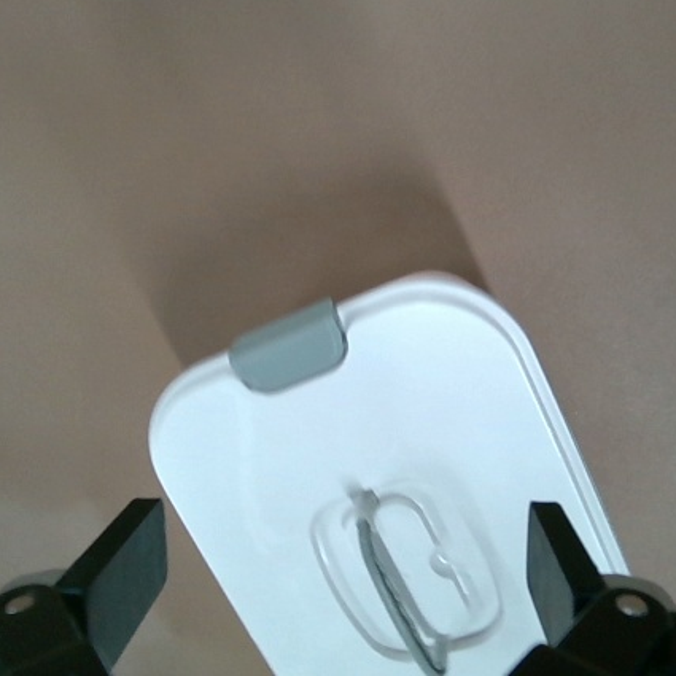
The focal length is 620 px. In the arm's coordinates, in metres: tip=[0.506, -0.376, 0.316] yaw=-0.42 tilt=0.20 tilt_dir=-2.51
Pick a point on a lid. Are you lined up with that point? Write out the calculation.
Lid: pixel (347, 436)
Where the gripper would land: (397, 337)
Offset right in the picture ~ -0.029 m
Offset up in the picture ~ -0.059 m
Picture right, in the arm's axes = (cos(yaw), sin(yaw)) = (cos(-0.42), sin(-0.42)) = (0.913, -0.408)
Picture up, in the arm's axes = (-sin(yaw), cos(yaw)) = (0.408, 0.913)
Move = offset right * picture right + offset up * picture up = -0.029 * (0.913, -0.408) + (-0.059) * (0.408, 0.913) = (-0.051, -0.042) m
New position = tip + move = (0.506, -0.376) + (-0.051, -0.042) = (0.455, -0.418) m
Distance to move = sqrt((-0.051)**2 + (-0.042)**2) = 0.066 m
Lined up (within 0.02 m)? 0.066 >= 0.02, so no
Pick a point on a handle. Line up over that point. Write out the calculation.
Handle: pixel (388, 582)
Where the gripper would land: (397, 337)
Offset right in the picture ~ -0.006 m
Offset up in the picture ~ -0.147 m
Picture right, in the arm's axes = (cos(yaw), sin(yaw)) = (cos(-0.42), sin(-0.42)) = (0.913, -0.408)
Picture up, in the arm's axes = (-sin(yaw), cos(yaw)) = (0.408, 0.913)
Move = offset right * picture right + offset up * picture up = -0.006 * (0.913, -0.408) + (-0.147) * (0.408, 0.913) = (-0.065, -0.132) m
New position = tip + move = (0.506, -0.376) + (-0.065, -0.132) = (0.441, -0.508) m
Distance to move = sqrt((-0.065)**2 + (-0.132)**2) = 0.147 m
Already lined up (within 0.02 m)? 0.147 >= 0.02, so no
